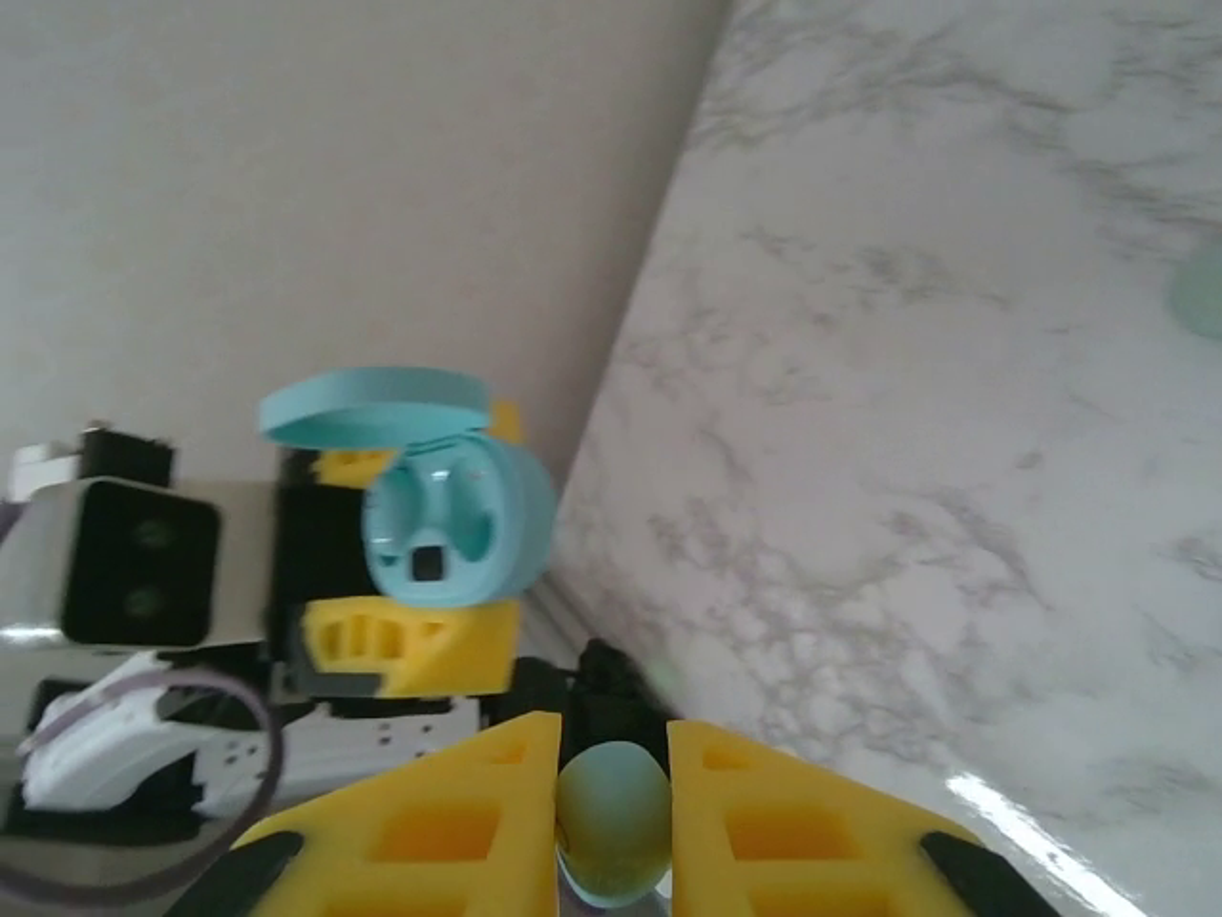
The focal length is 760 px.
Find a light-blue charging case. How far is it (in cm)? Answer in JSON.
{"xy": [461, 514], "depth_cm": 17.7}
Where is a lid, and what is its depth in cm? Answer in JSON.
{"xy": [371, 392], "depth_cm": 15.7}
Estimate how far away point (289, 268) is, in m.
0.673
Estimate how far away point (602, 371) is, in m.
0.869
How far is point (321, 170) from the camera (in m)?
0.660
